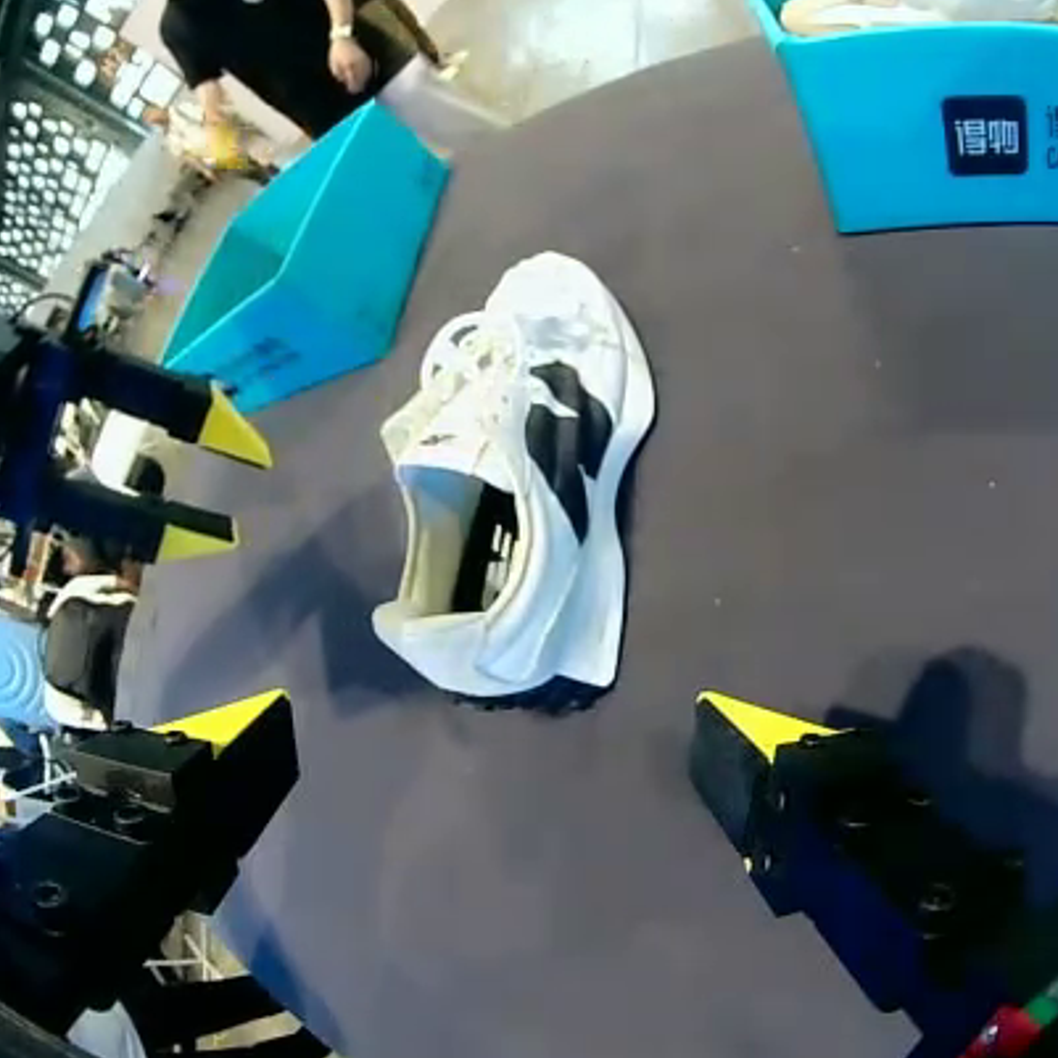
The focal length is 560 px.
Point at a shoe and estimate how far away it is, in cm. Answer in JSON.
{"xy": [526, 420], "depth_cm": 26.2}
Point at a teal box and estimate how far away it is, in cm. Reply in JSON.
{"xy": [296, 299], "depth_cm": 44.7}
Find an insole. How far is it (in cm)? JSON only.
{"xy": [492, 539], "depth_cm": 30.7}
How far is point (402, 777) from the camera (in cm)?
34.0
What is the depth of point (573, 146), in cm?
47.3
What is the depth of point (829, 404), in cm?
25.3
